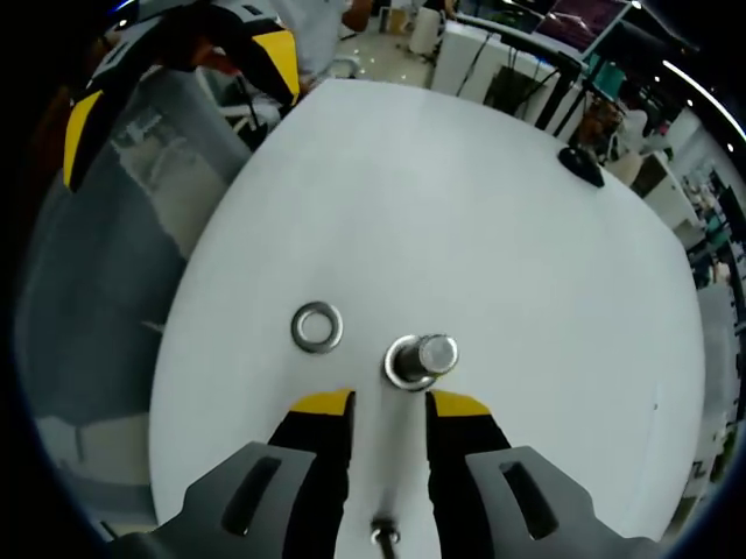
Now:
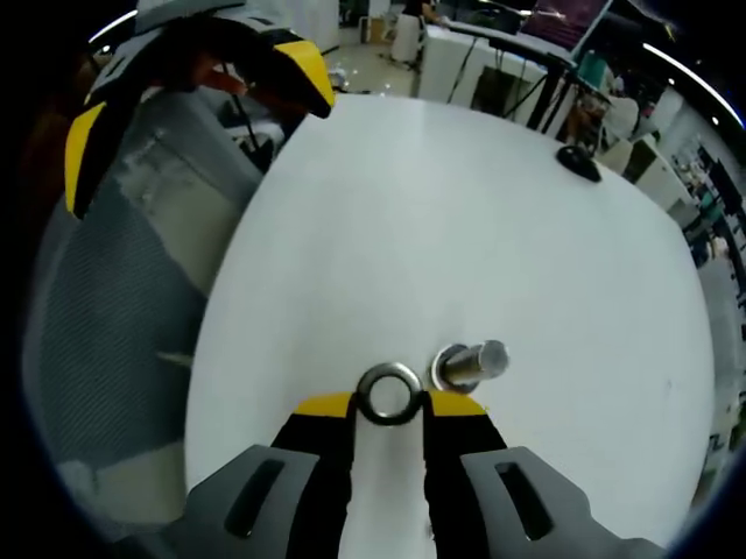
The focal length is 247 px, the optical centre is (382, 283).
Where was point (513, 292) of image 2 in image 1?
[492, 290]
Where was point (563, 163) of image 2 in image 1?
[566, 165]
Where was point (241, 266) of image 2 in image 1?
[220, 240]
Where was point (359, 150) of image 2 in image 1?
[351, 134]
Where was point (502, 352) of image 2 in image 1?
[450, 348]
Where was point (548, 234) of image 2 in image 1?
[539, 233]
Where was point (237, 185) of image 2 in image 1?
[227, 162]
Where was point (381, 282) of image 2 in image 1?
[351, 265]
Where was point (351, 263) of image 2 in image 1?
[323, 245]
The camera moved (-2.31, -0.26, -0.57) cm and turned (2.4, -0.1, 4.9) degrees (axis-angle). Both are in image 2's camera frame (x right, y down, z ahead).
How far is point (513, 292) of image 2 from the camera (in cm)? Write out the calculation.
In image 1: (492, 290)
Lens distortion: too large to triangulate
Depth ≈ 19.0 cm
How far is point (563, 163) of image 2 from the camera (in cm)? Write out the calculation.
In image 1: (566, 165)
Lens distortion: too large to triangulate
Depth ≈ 29.2 cm
